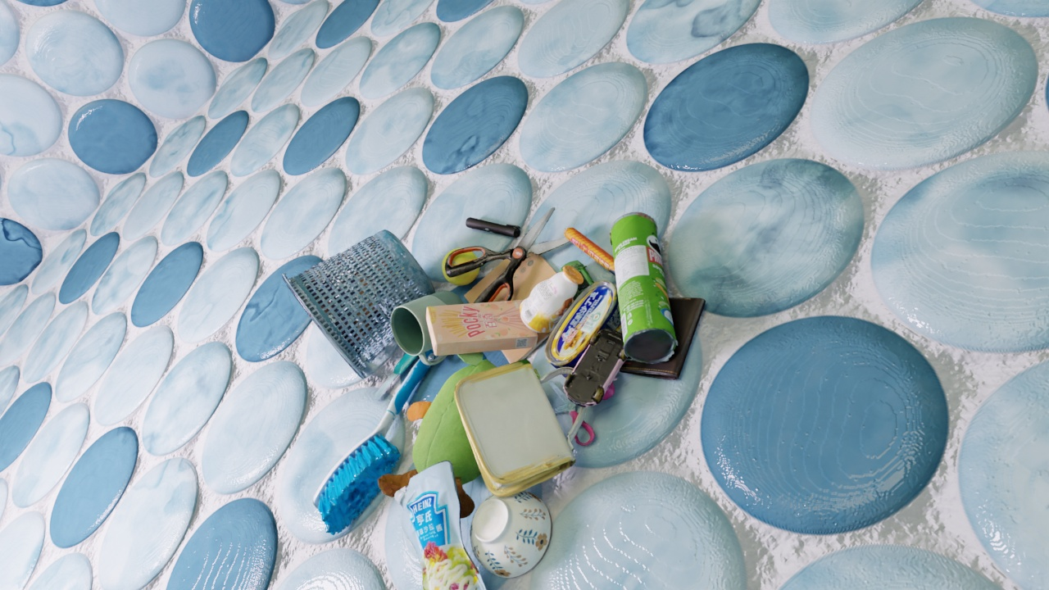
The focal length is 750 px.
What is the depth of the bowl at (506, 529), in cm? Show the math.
Opposite edges: (517, 493), (517, 577)
Physical span across the line of sight: about 10.8 cm
Span in pixels = 577 - 493 = 84 px
Distance from the camera = focal length * physical span / span in pixels = 750 * 10.8 / 84 = 96.4 cm
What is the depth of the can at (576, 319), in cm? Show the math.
Opposite edges: (612, 283), (550, 363)
Physical span across the line of sight: about 14.5 cm
Span in pixels = sqrt((612 - 550)^2 + (363 - 283)^2) = 101 px
Distance from the camera = focal length * physical span / span in pixels = 750 * 14.5 / 101 = 107.7 cm
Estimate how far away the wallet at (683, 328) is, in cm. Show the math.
Opposite edges: (678, 297), (648, 377)
Physical span across the line of sight: about 11.6 cm
Span in pixels = sqrt((678 - 648)^2 + (377 - 297)^2) = 85 px
Distance from the camera = focal length * physical span / span in pixels = 750 * 11.6 / 85 = 102.4 cm
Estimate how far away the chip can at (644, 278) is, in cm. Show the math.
Opposite edges: (630, 213), (654, 363)
Physical span across the line of sight: about 21.1 cm
Span in pixels = sqrt((654 - 630)^2 + (363 - 213)^2) = 152 px
Distance from the camera = focal length * physical span / span in pixels = 750 * 21.1 / 152 = 104.1 cm
